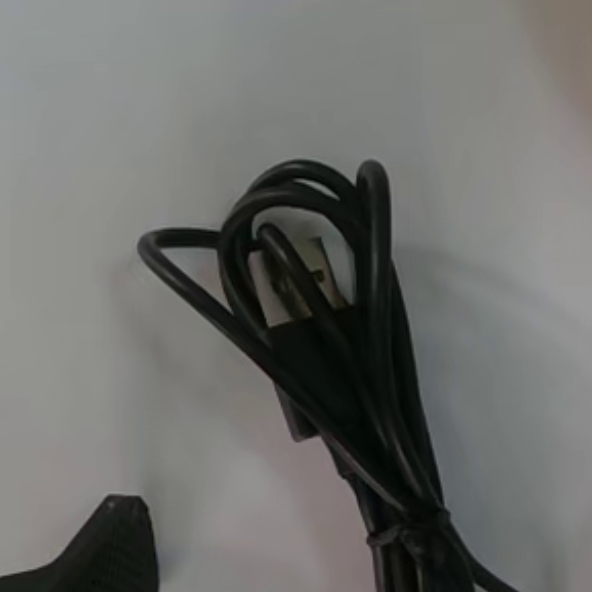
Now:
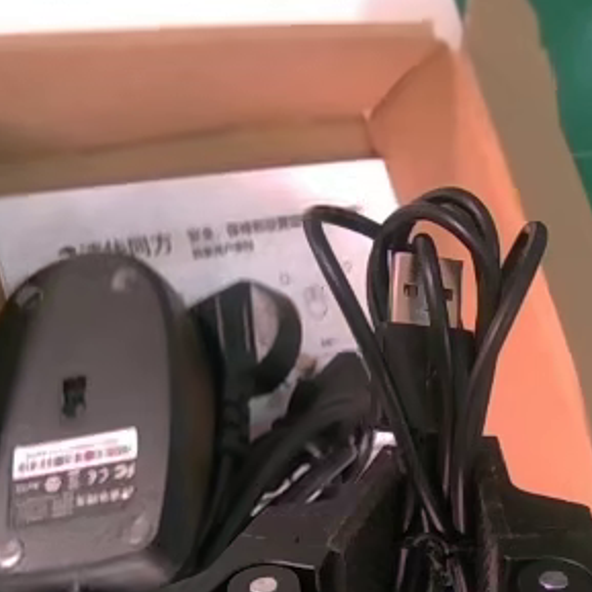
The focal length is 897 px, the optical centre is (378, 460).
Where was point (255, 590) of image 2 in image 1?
on the gripper
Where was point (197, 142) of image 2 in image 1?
out of view
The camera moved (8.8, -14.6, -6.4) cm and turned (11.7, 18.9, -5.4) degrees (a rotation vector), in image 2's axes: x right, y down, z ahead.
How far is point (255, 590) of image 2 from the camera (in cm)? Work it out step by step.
In image 1: it moves with the camera, so can't triangulate
Depth by eye: about 10.9 cm
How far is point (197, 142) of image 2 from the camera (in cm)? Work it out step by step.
In image 1: out of view, so can't triangulate
Depth by eye: about 30.6 cm
